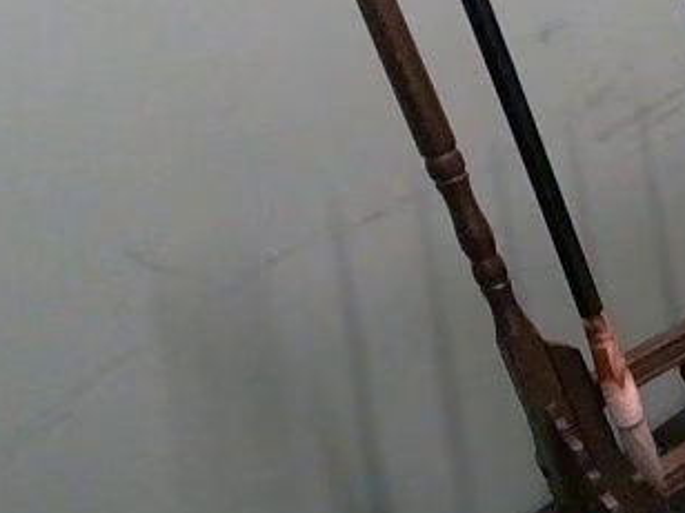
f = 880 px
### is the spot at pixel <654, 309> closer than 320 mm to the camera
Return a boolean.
False

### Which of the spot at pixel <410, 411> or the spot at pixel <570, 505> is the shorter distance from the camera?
The spot at pixel <570, 505>.

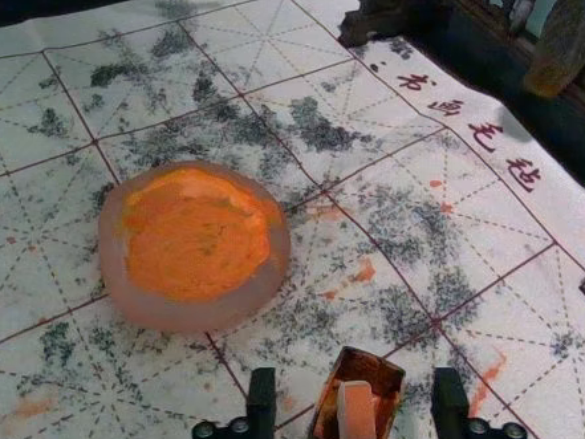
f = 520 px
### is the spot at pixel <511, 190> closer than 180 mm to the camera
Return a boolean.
False

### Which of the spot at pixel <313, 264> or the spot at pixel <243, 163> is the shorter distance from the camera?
The spot at pixel <313, 264>.

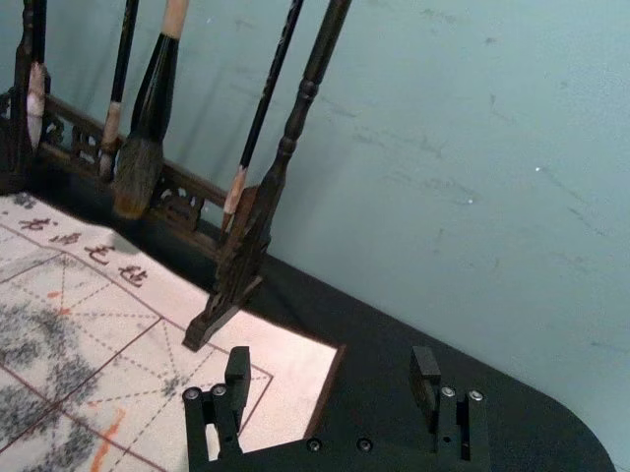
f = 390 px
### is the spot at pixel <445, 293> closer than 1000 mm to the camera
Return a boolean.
True

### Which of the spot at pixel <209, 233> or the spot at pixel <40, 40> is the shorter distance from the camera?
The spot at pixel <40, 40>.

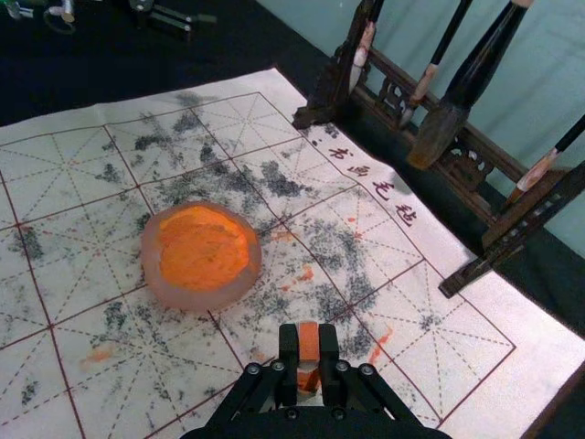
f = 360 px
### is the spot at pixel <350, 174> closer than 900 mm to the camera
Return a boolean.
True

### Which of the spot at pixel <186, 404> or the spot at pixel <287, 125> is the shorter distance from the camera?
The spot at pixel <186, 404>.

